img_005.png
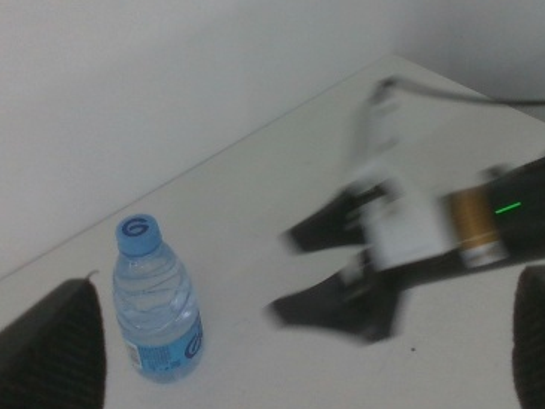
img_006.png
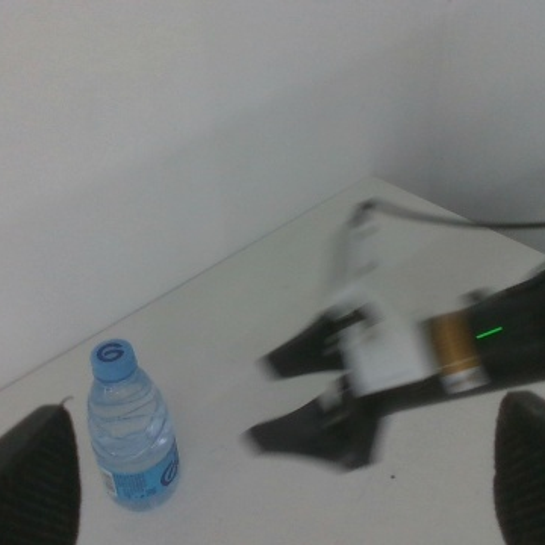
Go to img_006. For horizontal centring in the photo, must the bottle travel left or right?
right

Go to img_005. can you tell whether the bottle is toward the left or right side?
left

